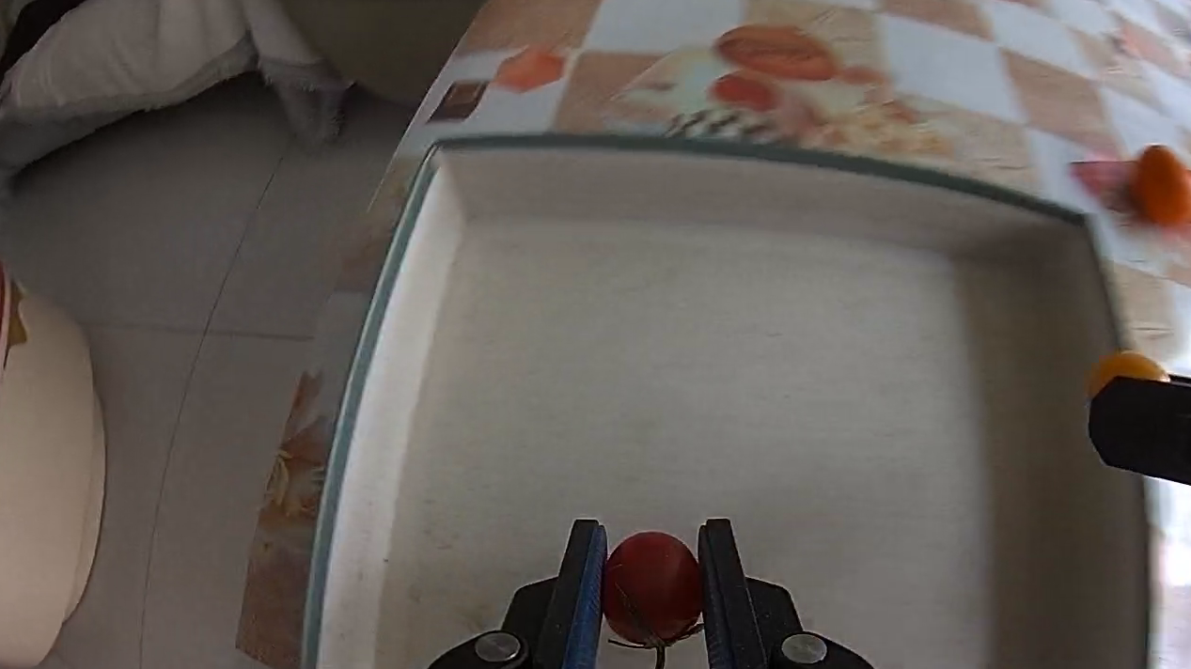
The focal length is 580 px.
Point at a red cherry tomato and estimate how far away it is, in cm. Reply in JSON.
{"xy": [653, 585], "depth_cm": 10.9}
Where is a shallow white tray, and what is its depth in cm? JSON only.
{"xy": [743, 349], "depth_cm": 16.3}
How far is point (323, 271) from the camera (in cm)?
86.4
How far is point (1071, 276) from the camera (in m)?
0.15
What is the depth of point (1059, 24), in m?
0.23
